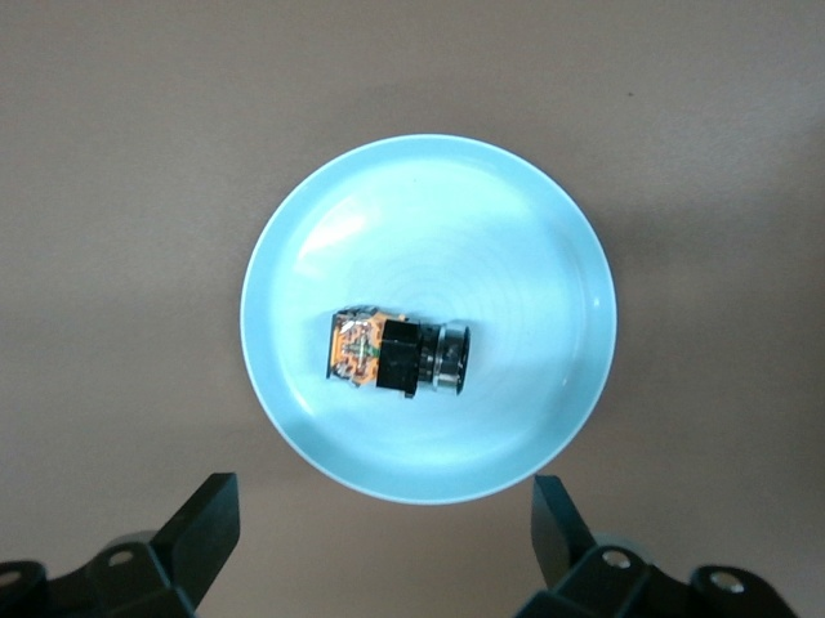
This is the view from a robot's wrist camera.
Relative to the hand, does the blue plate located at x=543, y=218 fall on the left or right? right
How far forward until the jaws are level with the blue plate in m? 0.092
